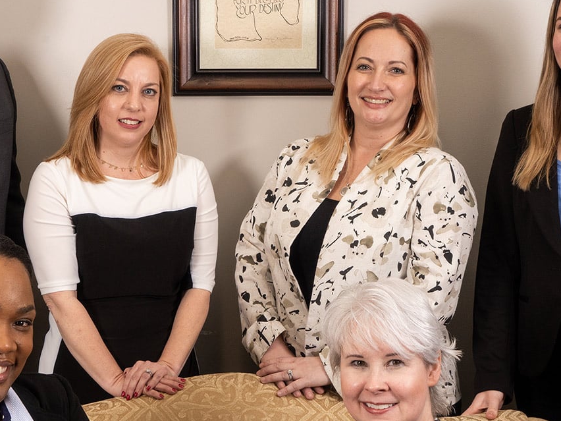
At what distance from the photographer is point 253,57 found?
2903mm

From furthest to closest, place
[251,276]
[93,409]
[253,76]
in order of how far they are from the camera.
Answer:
1. [253,76]
2. [251,276]
3. [93,409]

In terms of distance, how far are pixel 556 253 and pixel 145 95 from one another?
3.83 ft

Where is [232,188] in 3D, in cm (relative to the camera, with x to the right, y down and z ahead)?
(-17, -8, 299)

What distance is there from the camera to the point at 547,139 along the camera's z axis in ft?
7.44

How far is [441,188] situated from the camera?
87.1 inches

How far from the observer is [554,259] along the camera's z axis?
86.2 inches

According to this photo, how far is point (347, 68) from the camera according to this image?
244cm

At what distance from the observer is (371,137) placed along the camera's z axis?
2.41 metres

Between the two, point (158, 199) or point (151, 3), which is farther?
point (151, 3)

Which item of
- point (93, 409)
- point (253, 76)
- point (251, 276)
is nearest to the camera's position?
point (93, 409)

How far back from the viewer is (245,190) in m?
3.00

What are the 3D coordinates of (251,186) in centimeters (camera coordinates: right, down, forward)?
(-10, -9, 300)

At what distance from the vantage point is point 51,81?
2.91 meters

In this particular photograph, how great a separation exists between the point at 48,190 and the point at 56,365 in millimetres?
494

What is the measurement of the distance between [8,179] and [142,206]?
0.41 meters

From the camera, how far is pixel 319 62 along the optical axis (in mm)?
2907

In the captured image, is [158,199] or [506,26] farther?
[506,26]

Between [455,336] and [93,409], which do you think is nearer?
[93,409]

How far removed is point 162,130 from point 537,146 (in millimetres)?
1032

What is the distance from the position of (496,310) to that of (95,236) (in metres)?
1.10

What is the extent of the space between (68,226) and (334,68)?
1.11m

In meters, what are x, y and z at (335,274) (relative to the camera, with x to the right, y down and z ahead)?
(0.14, 0.17, 2.23)
